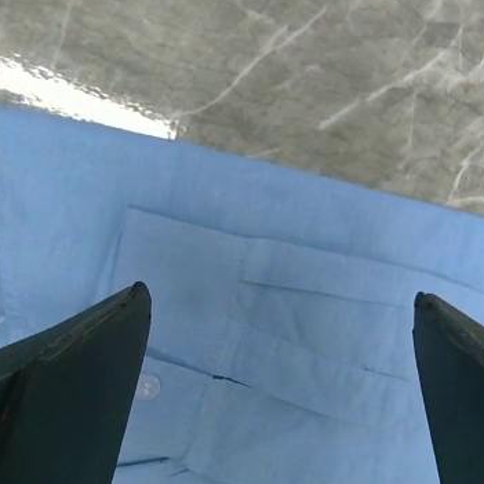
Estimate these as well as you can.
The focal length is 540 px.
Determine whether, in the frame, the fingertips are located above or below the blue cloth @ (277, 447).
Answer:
above
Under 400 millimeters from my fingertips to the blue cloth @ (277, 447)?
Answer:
yep
